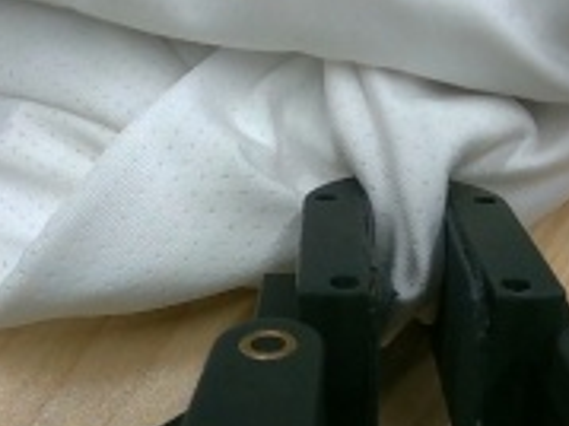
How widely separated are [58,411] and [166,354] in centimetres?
1.7

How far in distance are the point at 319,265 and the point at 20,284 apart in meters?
0.04

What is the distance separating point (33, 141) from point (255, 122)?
0.116 ft

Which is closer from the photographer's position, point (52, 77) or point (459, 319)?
point (459, 319)

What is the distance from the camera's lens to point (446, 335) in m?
0.09

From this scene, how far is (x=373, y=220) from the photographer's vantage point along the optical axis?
92 mm

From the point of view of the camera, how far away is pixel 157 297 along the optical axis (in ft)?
0.30

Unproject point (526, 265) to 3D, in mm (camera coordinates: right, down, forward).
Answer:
(27, 6, 75)

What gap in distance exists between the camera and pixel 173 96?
3.75 inches

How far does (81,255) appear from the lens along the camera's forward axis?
88 millimetres

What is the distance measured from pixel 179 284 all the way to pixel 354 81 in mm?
35

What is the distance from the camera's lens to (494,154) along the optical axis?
0.312ft

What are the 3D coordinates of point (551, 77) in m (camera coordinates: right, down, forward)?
(0.034, -0.017, 0.086)

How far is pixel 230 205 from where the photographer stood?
0.09m

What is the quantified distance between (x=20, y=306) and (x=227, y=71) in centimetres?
4.2

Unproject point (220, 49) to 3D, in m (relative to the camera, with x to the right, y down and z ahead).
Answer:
(-0.009, -0.023, 0.101)

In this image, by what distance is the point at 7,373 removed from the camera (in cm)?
10.8

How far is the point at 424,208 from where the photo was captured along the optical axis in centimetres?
9.0

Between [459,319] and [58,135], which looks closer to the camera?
[459,319]
